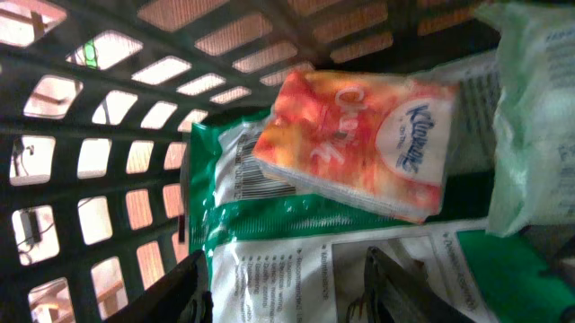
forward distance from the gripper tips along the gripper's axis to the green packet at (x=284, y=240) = 1.5 inches
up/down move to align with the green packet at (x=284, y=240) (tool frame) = 0.9 inches down
